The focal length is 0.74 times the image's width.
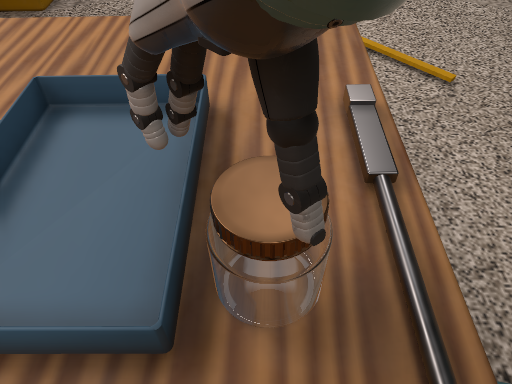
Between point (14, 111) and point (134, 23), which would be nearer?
point (134, 23)

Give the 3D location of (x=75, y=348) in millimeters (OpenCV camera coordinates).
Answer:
(-145, 125, 307)

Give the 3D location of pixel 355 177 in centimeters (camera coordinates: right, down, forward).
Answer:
(11.8, -1.7, 45.3)

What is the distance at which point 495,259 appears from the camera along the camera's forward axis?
1.344 meters

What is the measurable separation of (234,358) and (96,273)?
0.157 meters

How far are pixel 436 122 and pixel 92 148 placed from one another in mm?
1785

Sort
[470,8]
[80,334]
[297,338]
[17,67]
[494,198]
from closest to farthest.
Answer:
1. [80,334]
2. [297,338]
3. [17,67]
4. [494,198]
5. [470,8]

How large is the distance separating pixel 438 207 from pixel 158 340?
145.2 centimetres

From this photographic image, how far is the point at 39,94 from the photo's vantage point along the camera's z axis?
1.759 feet

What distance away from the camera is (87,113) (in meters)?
0.546

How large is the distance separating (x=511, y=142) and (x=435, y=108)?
379 mm

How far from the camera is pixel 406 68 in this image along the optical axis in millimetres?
2223

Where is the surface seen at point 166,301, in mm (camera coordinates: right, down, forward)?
(-69, 85, 297)

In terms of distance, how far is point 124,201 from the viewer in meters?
0.430

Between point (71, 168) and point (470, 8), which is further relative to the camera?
point (470, 8)

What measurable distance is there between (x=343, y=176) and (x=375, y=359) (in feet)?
0.691

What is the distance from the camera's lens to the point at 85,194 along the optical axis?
439 mm

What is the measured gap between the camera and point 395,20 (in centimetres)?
265.8

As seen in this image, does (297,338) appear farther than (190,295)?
No

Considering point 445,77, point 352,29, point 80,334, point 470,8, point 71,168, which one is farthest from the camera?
point 470,8

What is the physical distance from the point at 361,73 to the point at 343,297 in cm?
39.6

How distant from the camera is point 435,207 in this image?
1.509m

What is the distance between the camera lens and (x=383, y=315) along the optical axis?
0.337 metres
